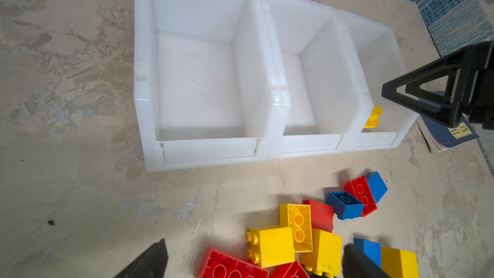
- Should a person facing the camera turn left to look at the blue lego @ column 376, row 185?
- yes
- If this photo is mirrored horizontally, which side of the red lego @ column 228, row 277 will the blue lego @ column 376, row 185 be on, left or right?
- left
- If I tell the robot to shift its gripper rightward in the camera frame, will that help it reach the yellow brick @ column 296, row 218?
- yes
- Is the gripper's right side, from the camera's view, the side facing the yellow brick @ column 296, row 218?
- yes
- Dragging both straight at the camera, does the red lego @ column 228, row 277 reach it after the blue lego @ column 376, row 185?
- no
